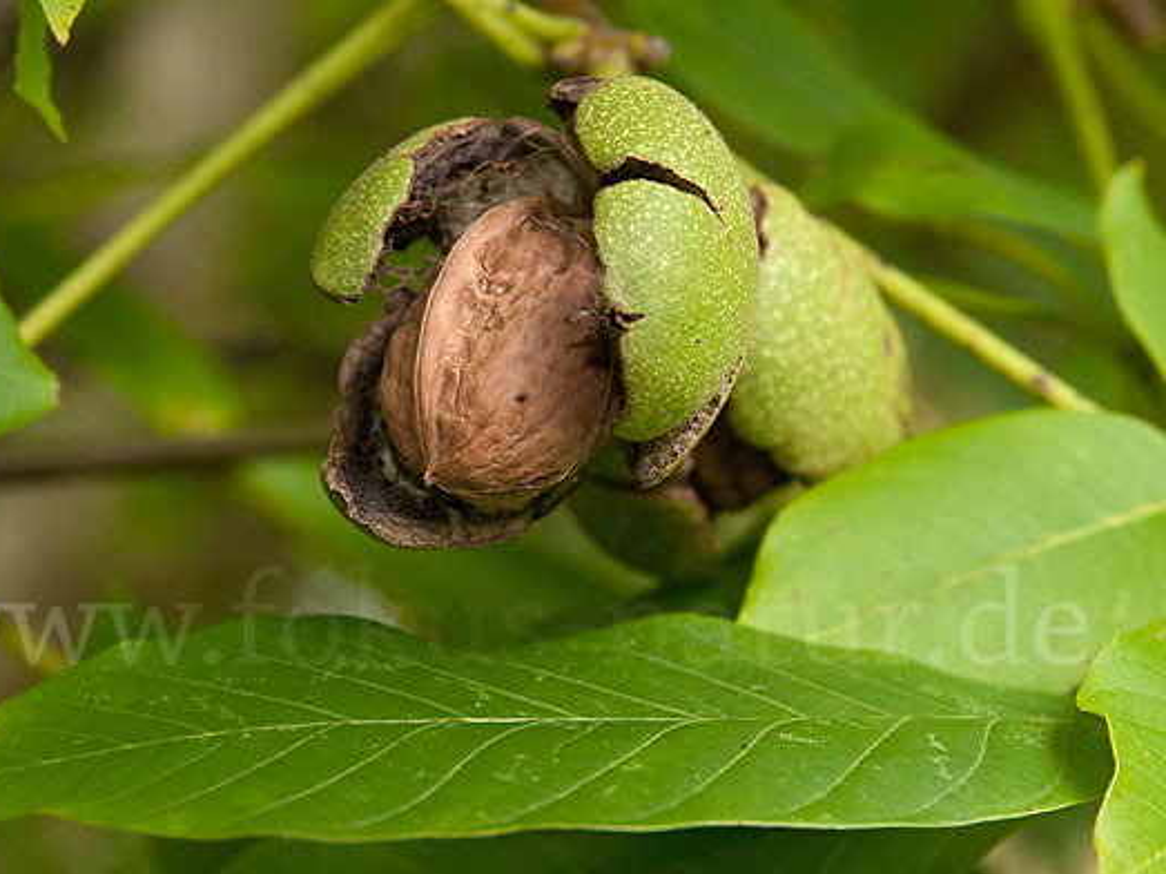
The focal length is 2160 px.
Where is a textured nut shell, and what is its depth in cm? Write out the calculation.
Position in the image: (513, 357)
Opposite edges: (496, 507), (533, 199)
Size in the image = √((533 - 496)² + (507 - 199)²) = 310 px
Physical size ≈ 3.8 cm
Depth = focal length · physical size / size in the image = 2160 · 3.8 / 310 = 26.5 cm
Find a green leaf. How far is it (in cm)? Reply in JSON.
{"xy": [509, 741], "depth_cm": 24.9}
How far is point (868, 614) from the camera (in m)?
0.281
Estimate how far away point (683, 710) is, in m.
0.256
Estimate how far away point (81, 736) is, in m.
0.257
